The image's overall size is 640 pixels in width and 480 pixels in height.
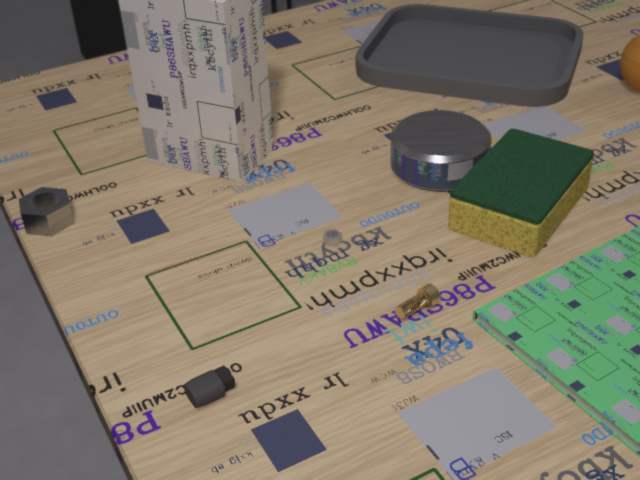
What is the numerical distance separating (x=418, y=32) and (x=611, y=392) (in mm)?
557

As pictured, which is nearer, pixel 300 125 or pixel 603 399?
pixel 603 399

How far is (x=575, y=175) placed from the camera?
27.11 inches

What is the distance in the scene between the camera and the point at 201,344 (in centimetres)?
60.5

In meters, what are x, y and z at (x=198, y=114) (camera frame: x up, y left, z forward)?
(0.105, 0.101, 0.740)

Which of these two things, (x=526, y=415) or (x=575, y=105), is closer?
(x=526, y=415)

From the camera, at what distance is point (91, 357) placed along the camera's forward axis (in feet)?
1.965

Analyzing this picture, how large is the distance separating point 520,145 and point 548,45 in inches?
10.80

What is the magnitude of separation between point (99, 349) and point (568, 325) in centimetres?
31.7

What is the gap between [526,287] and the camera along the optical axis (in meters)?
0.626

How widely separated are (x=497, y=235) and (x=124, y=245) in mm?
289

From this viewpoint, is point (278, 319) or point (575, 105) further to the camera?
point (575, 105)

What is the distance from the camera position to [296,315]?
2.051 feet

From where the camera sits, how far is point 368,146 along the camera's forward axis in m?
0.805

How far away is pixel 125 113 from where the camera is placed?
0.872 metres

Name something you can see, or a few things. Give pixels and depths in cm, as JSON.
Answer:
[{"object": "bolt", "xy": [419, 301], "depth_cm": 61.6}, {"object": "nut", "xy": [46, 211], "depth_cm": 70.4}]

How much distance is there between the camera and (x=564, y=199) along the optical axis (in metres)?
0.683

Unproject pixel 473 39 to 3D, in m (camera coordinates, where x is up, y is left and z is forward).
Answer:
(0.219, -0.168, 0.971)
